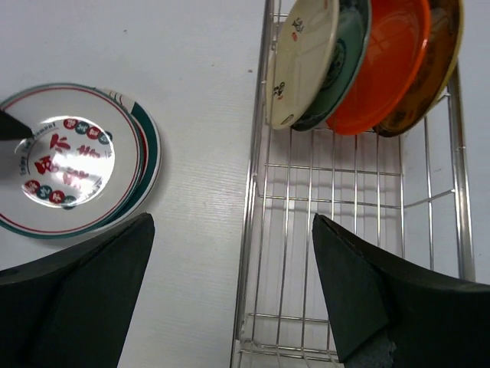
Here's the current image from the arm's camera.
How far forward along the approach axis does the cream plate at x=307, y=38 sit relative to the gripper's fingertips? Tell me briefly.
24.1 cm.
How far forward along the approach axis does the dish rack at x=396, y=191 sit relative to the gripper's fingertips? Tell me briefly.
15.4 cm.
How far forward along the approach axis does the plain red-orange plate at x=400, y=31 sit relative to the gripper's fingertips? Tell me briefly.
20.8 cm.
How far forward along the approach axis does the lettered plate at x=69, y=176 sit relative to the gripper's fingertips? Tell me briefly.
17.6 cm.
How far forward along the approach axis does the yellow-brown patterned plate at x=439, y=61 sit relative to the gripper's fingertips? Tell me briefly.
17.9 cm.
Where's the yellow-brown patterned plate at x=439, y=61 relative to the claw, left or right? Tell me briefly.
Right, no doubt.
Can you see if the dish rack is left of the fingertips? (Y/N)
N
Is the lettered plate at x=69, y=176 right of the gripper or left of it? Tell me briefly.
Left, no doubt.
